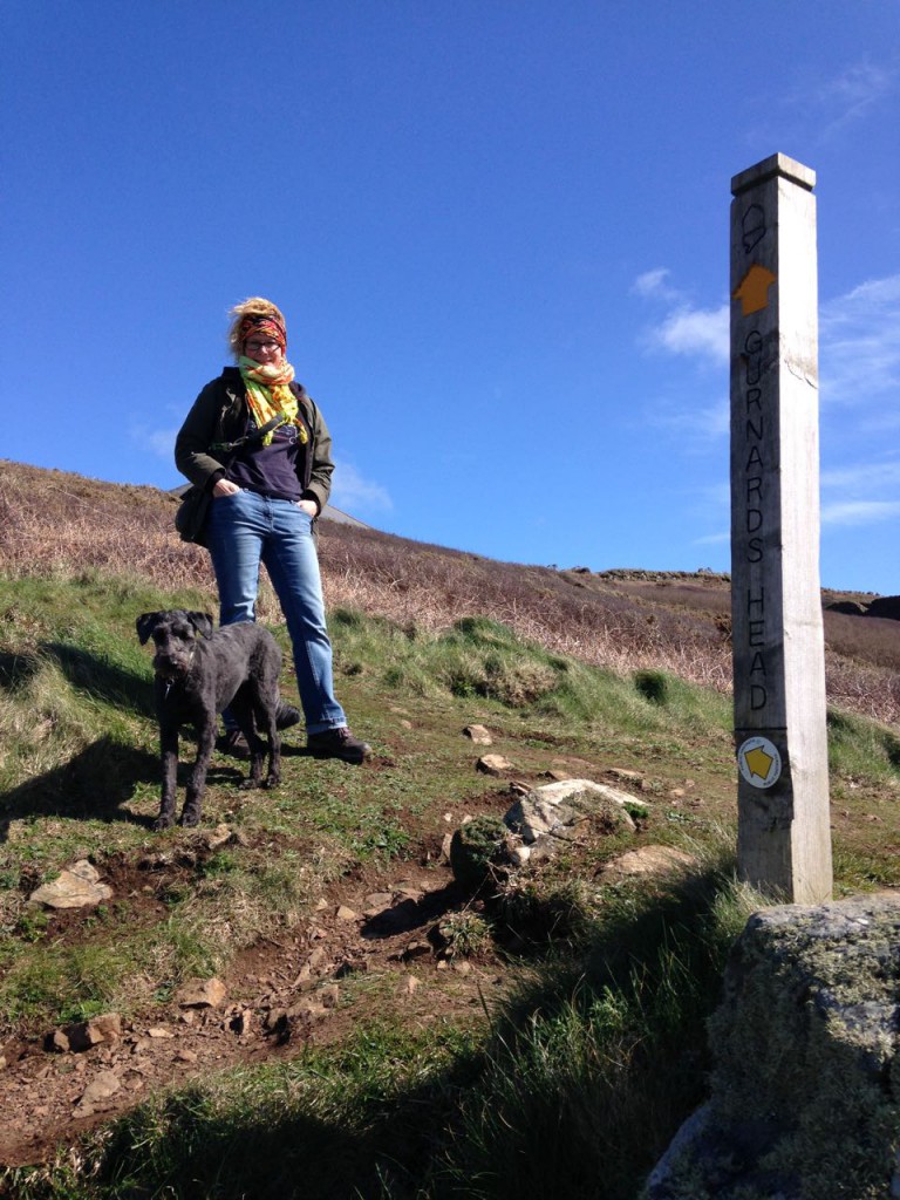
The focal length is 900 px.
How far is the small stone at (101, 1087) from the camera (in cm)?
313.3
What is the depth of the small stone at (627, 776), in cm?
644.1
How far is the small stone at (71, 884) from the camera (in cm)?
421.5
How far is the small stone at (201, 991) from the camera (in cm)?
371.1
